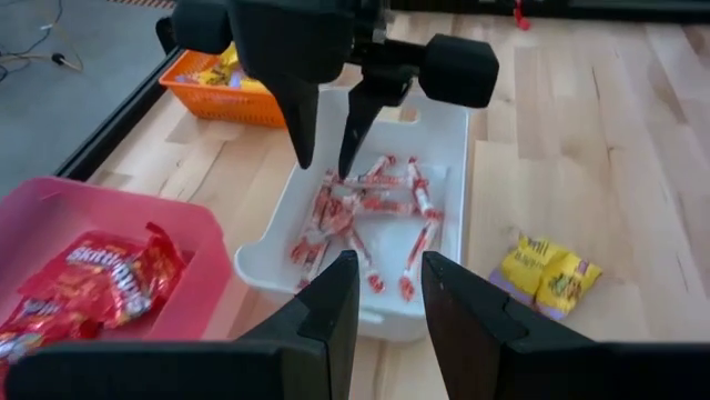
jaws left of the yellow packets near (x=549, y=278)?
Yes
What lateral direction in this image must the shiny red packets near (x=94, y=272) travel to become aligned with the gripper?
Right
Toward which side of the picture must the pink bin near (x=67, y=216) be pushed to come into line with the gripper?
Right
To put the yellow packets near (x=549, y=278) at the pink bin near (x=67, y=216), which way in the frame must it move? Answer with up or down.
Up
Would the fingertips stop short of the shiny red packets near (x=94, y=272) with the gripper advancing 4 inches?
Yes
